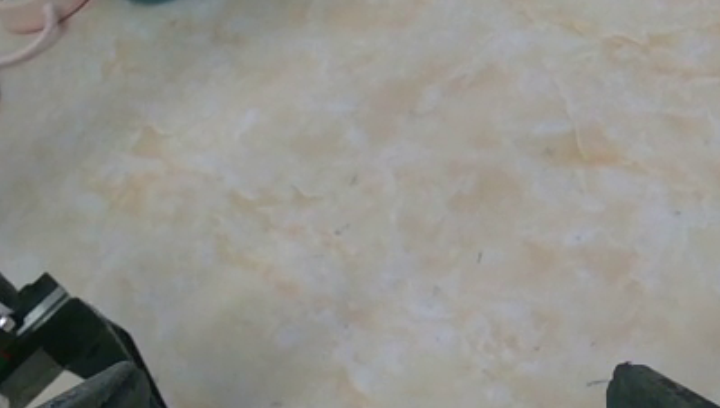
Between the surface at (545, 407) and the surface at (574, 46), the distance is 0.253 m.
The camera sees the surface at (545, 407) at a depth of 0.378 m.
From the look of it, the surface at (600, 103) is 0.483 m from the camera.
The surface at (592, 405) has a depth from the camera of 0.371 m.
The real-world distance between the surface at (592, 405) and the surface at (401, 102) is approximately 0.251 m.
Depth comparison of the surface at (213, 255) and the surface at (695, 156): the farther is the surface at (213, 255).
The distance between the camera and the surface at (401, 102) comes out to 0.537 m.
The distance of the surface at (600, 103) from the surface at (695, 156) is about 0.071 m.
